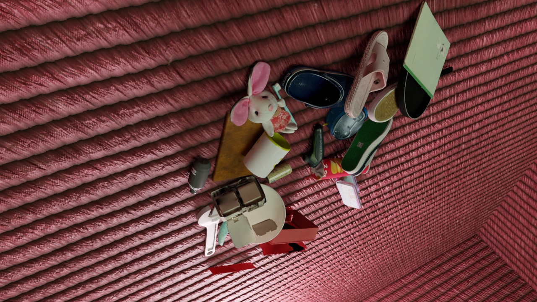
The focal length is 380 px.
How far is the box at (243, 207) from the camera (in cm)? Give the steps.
Edges: (214, 207), (284, 207)
True span parallel to the image plane ~ 20.0 cm
Span in the image = 284 - 214 = 70 px
Depth = focal length * true span / span in the image = 380 * 20.0 / 70 = 108.6 cm
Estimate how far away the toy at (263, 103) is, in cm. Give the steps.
Edges: (268, 64), (268, 136)
True span parallel to the image plane ~ 16.9 cm
Span in the image = 136 - 64 = 72 px
Depth = focal length * true span / span in the image = 380 * 16.9 / 72 = 89.2 cm
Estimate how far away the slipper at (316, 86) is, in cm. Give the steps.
Edges: (280, 82), (347, 93)
True span parallel to the image plane ~ 17.6 cm
Span in the image = sqrt((347 - 280)**2 + (93 - 82)**2) = 68 px
Depth = focal length * true span / span in the image = 380 * 17.6 / 68 = 98.4 cm
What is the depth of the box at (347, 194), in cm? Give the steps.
Edges: (347, 175), (357, 209)
True span parallel to the image plane ~ 13.1 cm
Span in the image = sqrt((357 - 347)**2 + (209 - 175)**2) = 35 px
Depth = focal length * true span / span in the image = 380 * 13.1 / 35 = 142.2 cm
